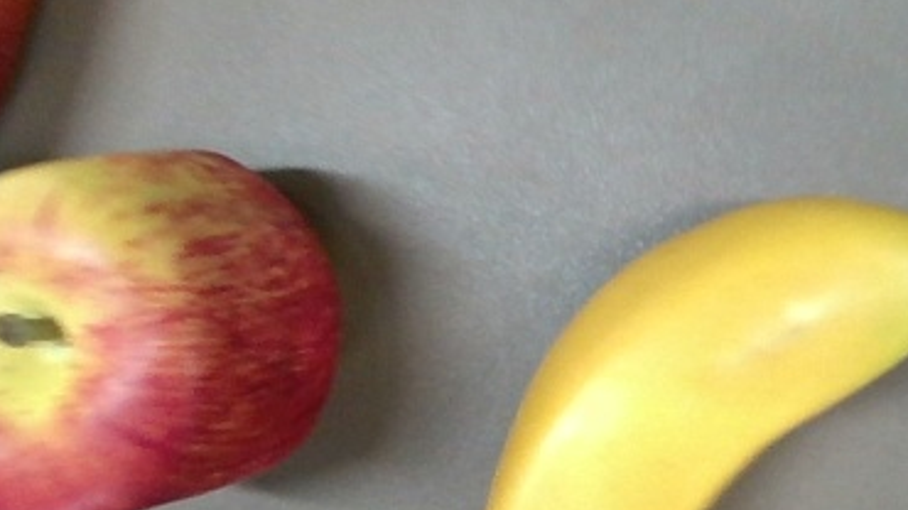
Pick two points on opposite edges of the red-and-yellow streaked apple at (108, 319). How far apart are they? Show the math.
Physical size: about 5.8 cm
Edges: (63, 161), (161, 503)
Size in pixels = sqrt((161 - 63)^2 + (503 - 161)^2) = 356 px
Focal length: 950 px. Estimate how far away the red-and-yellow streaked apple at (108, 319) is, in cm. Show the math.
Distance = focal length * physical size / size in pixels = 950 * 5.8 / 356 = 15.5 cm
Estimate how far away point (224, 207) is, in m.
0.164
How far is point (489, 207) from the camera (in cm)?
19.3
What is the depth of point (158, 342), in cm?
14.7
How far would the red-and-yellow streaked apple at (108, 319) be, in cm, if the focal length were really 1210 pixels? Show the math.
Distance = focal length * physical size / size in pixels = 1210 * 5.8 / 356 = 19.7 cm
